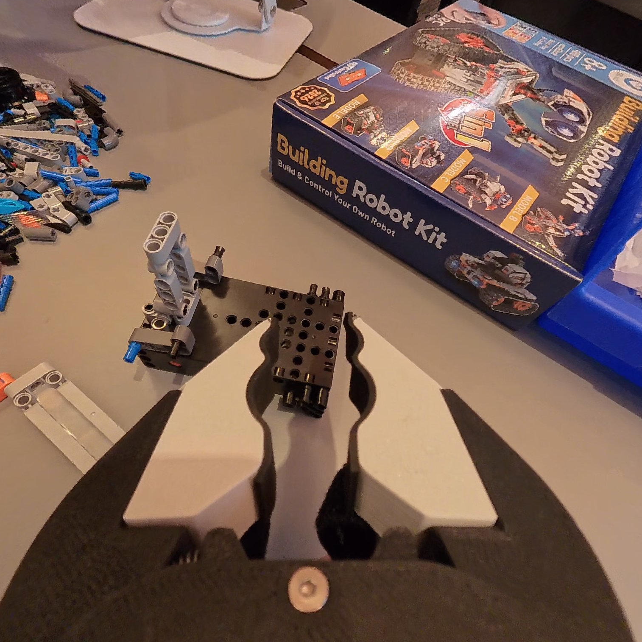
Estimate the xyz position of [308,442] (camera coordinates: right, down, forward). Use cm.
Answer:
(-0.8, 6.8, 18.0)

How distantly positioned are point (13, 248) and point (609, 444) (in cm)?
38.9

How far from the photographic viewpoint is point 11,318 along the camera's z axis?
0.195 meters

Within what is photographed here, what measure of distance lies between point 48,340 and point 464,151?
285mm

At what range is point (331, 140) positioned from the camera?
0.770 feet

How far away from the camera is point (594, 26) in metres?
0.978

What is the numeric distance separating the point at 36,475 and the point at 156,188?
0.209m

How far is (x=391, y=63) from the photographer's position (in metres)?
0.296

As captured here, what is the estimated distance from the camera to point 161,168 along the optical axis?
0.283 meters

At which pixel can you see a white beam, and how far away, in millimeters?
(59, 409), 171 millimeters

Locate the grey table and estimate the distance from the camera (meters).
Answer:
(191, 144), 0.304 meters

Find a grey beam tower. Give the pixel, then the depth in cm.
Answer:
(169,263), 14.8 cm

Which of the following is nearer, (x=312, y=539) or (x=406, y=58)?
(x=312, y=539)

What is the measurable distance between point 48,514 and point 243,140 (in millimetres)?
305

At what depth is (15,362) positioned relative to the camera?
18.1 cm

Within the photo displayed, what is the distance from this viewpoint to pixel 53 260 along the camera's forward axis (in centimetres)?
22.1

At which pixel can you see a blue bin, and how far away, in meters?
(632, 343), 0.197 meters

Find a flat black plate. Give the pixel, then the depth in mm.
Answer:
(240,312), 187 mm

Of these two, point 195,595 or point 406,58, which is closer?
point 195,595

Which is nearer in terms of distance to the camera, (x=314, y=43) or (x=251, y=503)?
(x=251, y=503)

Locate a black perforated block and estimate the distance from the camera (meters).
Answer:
(306,347), 0.177 meters

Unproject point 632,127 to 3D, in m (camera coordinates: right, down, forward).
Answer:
(0.250, -0.153, 0.301)

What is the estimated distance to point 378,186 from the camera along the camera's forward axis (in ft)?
0.766
